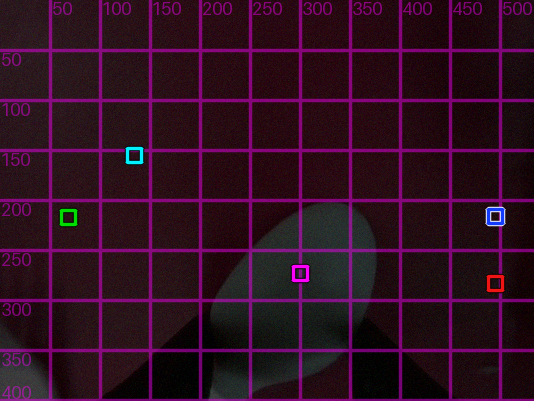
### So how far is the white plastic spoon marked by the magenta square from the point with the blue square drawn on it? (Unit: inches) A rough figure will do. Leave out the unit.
2

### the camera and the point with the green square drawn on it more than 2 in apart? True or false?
true

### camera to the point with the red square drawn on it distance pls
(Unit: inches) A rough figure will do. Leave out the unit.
3

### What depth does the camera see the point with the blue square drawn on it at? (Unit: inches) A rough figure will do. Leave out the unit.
3

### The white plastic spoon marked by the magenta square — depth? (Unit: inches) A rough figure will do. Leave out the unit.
3

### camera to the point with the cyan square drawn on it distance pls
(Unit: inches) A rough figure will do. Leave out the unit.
3

